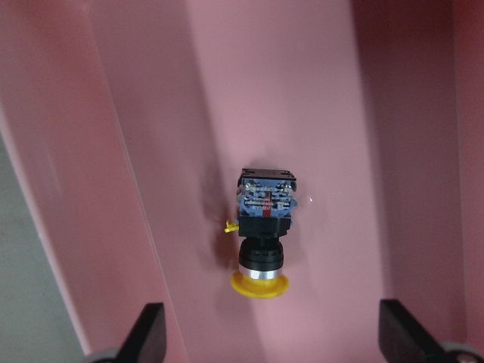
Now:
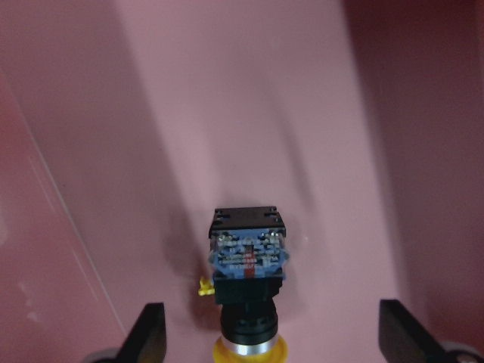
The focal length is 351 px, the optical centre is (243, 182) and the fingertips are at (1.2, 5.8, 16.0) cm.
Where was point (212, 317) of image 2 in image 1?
[229, 257]
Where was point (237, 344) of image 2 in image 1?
[251, 269]
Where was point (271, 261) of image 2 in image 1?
[283, 205]
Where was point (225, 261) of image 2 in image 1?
[249, 202]
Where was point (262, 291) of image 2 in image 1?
[274, 229]
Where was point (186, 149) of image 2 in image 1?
[225, 120]
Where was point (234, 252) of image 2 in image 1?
[257, 196]
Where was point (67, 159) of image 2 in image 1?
[136, 122]
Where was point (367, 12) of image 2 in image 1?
[374, 30]
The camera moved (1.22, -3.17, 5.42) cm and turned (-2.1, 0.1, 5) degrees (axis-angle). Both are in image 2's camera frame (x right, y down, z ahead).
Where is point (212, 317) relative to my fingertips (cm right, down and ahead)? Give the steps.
In image 1: (229, 257)
Lens distortion: small
With the camera's turn undone = (229, 257) rotated by (2.1, -0.1, -5) degrees = (234, 245)
Shift in y = 245 - 317 = -72 px
Pixels from centre = 245 - 182 = 63 px
Depth = (focal length · move down - pixels from centre · move ahead) / shift = (351 · (-3.17) - 63 · 5.42) / (-72) = (-1112.67 - 341.46) / (-72) = -1454.13 / (-72) = 20.2 cm
Right of the camera = (x - centre x) · depth / focal length = (212 - 243) · 20.2 / 351 = -1.8 cm
Down from the camera = (y - centre y) · depth / focal length = (317 - 182) · 20.2 / 351 = 7.8 cm
Offset = (right, down, depth) - fingertips = (-1.8, 7.8, 20.2) - (1.2, 5.8, 16.0) = (-3.0, 2.0, 4.2) cm
Between the fingers? no
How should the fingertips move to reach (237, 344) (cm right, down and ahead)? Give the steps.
In image 1: (251, 269)
Lens distortion: small
With the camera's turn undone = (251, 269) rotated by (2.1, -0.1, -5) degrees = (257, 254)
Shift in y = 254 - 344 = -90 px
Pixels from centre = 254 - 182 = 72 px
Depth = (focal length · move down - pixels from centre · move ahead) / shift = (351 · (-3.17) - 72 · 5.42) / (-90) = (-1112.67 - 390.24) / (-90) = -1502.91 / (-90) = 16.7 cm
Right of the camera = (x - centre x) · depth / focal length = (237 - 243) · 16.7 / 351 = -0.3 cm
Down from the camera = (y - centre y) · depth / focal length = (344 - 182) · 16.7 / 351 = 7.7 cm
Offset = (right, down, depth) - fingertips = (-0.3, 7.7, 16.7) - (1.2, 5.8, 16.0) = (-1.5, 1.9, 0.7) cm
Between the fingers? no
